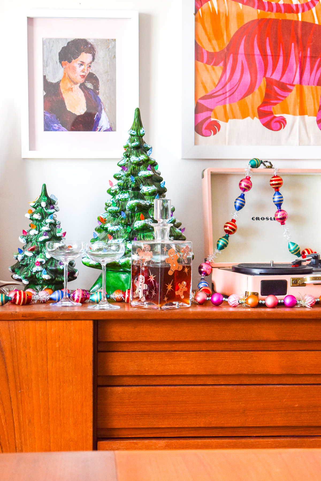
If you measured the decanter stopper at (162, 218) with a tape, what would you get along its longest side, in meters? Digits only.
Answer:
0.097
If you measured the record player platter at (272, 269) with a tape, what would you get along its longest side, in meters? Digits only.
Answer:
0.192
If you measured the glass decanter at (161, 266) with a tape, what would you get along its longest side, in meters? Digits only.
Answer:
0.253
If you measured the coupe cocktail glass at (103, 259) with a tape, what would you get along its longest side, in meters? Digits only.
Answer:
0.155
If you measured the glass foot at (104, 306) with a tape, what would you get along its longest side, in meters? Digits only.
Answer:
0.073
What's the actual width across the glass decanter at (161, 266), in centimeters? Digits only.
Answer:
13.5
